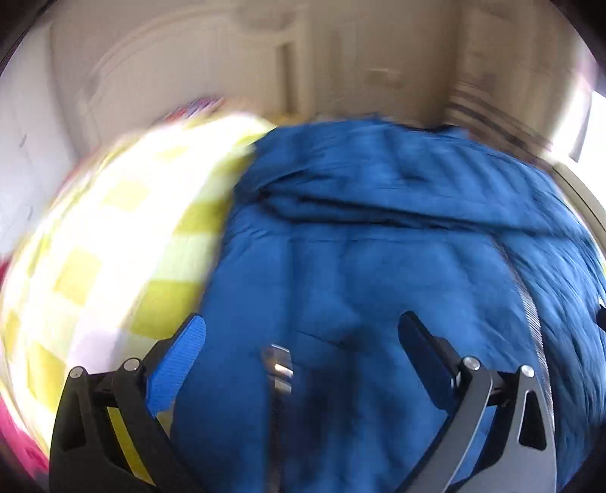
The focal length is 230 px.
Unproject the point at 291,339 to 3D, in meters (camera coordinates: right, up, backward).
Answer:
(-0.006, -0.049, -0.122)

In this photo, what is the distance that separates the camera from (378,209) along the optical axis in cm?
16.1

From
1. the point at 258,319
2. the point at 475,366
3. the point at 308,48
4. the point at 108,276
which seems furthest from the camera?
the point at 308,48

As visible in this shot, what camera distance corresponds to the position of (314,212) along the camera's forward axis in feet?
0.55

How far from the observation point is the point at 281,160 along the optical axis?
0.18m

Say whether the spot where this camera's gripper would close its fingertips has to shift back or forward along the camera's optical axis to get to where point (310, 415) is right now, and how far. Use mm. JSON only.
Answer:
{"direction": "back", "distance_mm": 37}

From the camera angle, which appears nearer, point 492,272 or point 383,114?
point 492,272

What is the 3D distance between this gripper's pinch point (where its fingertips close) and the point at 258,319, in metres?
0.03

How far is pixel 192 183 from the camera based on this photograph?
26.5 cm

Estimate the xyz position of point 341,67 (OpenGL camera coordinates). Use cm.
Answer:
(16.5, 75.4, -74.9)

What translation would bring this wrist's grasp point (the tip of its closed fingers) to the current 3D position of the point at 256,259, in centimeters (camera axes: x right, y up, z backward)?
(-3.1, 2.8, -3.0)

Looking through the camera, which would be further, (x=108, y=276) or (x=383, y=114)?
(x=383, y=114)

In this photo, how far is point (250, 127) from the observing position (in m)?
0.38

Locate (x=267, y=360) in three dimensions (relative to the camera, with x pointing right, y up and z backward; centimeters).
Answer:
(-1.7, -5.7, -11.1)

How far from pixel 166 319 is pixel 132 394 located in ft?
0.36

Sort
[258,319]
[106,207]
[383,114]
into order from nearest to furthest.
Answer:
[258,319], [106,207], [383,114]

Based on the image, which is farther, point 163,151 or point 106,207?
point 163,151

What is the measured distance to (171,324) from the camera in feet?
0.47

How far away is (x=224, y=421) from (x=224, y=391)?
0.66 inches

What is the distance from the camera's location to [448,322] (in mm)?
114

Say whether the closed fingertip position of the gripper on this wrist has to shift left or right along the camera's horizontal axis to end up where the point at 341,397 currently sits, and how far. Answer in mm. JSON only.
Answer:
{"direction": "right", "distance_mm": 20}

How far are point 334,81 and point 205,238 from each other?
94.7 cm

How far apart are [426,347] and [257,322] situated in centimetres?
9.2

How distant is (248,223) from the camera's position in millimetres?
183

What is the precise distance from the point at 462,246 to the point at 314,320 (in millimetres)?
132

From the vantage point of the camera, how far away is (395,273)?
0.14 metres

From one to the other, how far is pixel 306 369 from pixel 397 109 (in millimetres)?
1103
